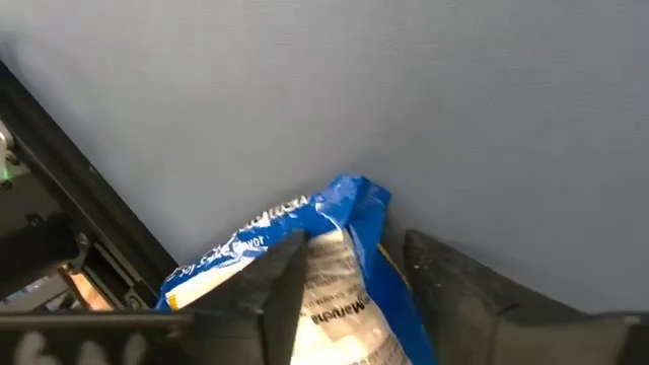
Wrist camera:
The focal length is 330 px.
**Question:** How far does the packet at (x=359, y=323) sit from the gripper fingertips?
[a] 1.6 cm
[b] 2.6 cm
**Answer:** [b]

